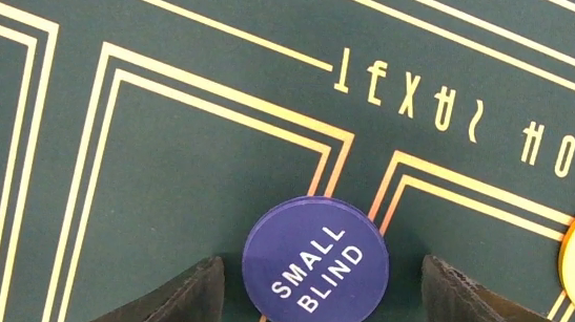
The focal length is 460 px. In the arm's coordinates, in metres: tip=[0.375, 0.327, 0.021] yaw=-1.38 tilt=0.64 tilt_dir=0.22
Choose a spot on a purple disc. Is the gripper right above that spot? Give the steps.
Purple disc: at (315, 253)
Spot straight below the gripper: (320, 291)
Gap right in the image ≈ -0.002 m
Gap up in the image ≈ 0.013 m
Image right, in the arm's axes = (cos(yaw), sin(yaw)) = (cos(-1.38), sin(-1.38)) = (0.190, -0.982)
Image up, in the arm's axes = (-sin(yaw), cos(yaw)) = (0.982, 0.190)
Move = gap right × image right + gap up × image up = -0.002 × (0.190, -0.982) + 0.013 × (0.982, 0.190) = (0.012, 0.004) m
Target = tip + move = (0.375, 0.327) + (0.012, 0.004) = (0.387, 0.331) m
Distance to move = √(0.012² + 0.004²) = 0.013 m
Lined up (within 0.02 m)? 0.013 < 0.02, so yes
